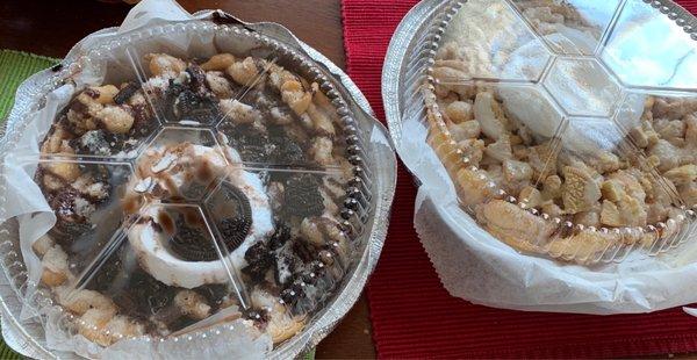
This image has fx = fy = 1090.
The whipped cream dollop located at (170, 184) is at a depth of 635 millimetres.
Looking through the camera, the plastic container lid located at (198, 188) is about 637 millimetres away.
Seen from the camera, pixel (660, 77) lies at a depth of 714 millimetres.
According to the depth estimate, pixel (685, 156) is 685 millimetres from the camera.
